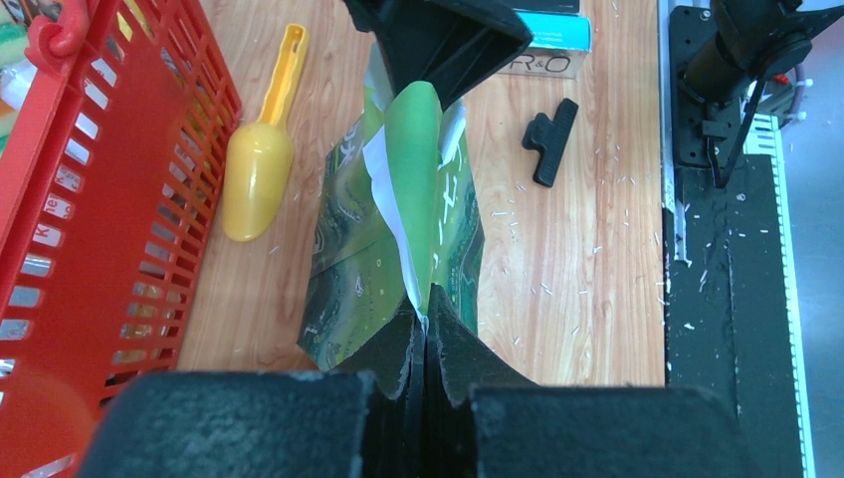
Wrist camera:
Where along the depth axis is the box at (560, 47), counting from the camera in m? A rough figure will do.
It's about 0.43 m away.
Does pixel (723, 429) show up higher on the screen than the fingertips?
No.
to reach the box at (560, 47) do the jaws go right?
Yes.
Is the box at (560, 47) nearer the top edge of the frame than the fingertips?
Yes.
